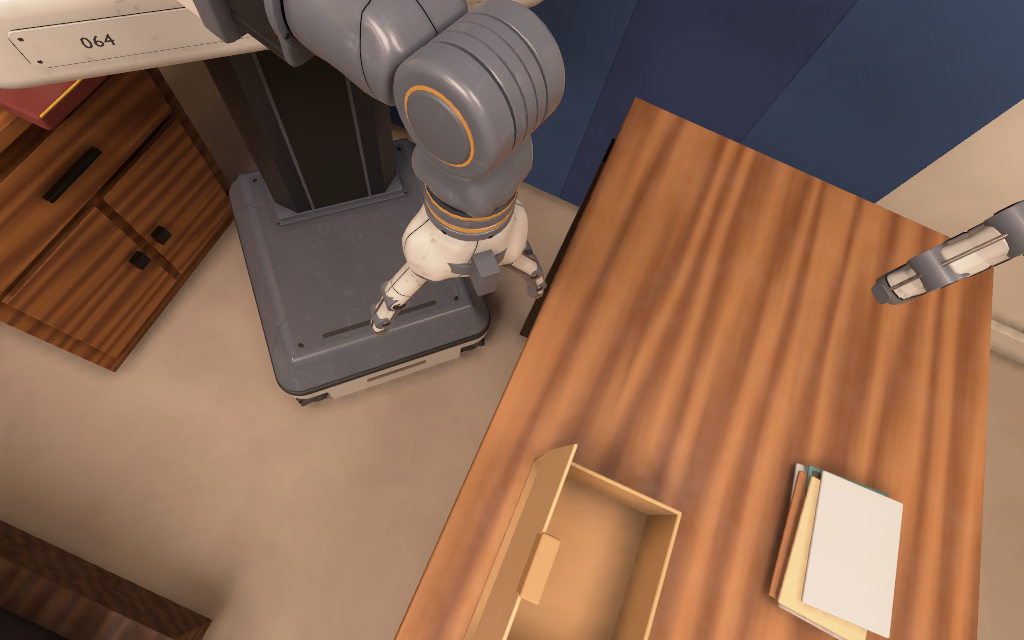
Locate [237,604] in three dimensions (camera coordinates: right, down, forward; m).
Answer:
(-0.584, 0.605, 1.094)

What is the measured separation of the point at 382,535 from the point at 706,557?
0.869 meters

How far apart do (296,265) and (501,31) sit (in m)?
0.987

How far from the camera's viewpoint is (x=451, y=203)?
297 millimetres

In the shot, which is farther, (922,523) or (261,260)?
(261,260)

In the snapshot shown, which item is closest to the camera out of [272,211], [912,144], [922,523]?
[922,523]

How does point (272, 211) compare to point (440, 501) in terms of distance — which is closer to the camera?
point (272, 211)

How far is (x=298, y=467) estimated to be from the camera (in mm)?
1205

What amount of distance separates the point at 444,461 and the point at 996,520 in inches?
59.67

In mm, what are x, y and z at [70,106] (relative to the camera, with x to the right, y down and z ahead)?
(-659, -319, 767)

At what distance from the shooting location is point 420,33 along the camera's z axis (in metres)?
0.240

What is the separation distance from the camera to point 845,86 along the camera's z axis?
91.7cm

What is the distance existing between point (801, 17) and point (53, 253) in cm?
135.8

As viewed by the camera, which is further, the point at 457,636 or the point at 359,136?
the point at 359,136

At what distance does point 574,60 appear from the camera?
3.586ft

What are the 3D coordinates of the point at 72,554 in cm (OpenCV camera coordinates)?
(-88.8, 47.4, 103.8)

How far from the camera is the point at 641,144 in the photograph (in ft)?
2.249

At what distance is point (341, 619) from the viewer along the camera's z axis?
1.111 m

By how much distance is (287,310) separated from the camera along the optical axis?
42.03 inches

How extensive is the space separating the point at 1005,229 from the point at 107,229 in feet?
4.218

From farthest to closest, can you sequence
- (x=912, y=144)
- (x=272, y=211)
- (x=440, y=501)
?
(x=440, y=501) > (x=272, y=211) > (x=912, y=144)

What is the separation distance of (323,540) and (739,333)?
1.009 m

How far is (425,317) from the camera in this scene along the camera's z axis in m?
1.107
